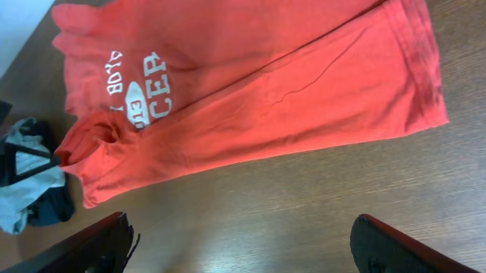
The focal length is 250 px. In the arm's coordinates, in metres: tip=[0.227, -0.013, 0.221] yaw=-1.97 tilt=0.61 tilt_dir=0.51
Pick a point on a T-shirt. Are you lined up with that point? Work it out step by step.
T-shirt: pixel (215, 83)
Going straight down, the gripper lands at: (334, 153)
Offset right in the picture ~ -0.172 m
Offset up in the picture ~ 0.094 m
Picture right, in the arm's axes = (cos(yaw), sin(yaw)) = (cos(-1.97), sin(-1.97)) = (-0.389, -0.921)
Picture up, in the arm's axes = (-sin(yaw), cos(yaw)) = (0.921, -0.389)
Move = offset right * picture right + offset up * picture up = -0.172 * (-0.389, -0.921) + 0.094 * (0.921, -0.389) = (0.153, 0.122) m
New position = tip + move = (0.227, -0.013) + (0.153, 0.122) = (0.380, 0.109) m
Distance to move = sqrt(0.153**2 + 0.122**2) = 0.196 m
Lined up (within 0.02 m)? 0.196 >= 0.02, so no
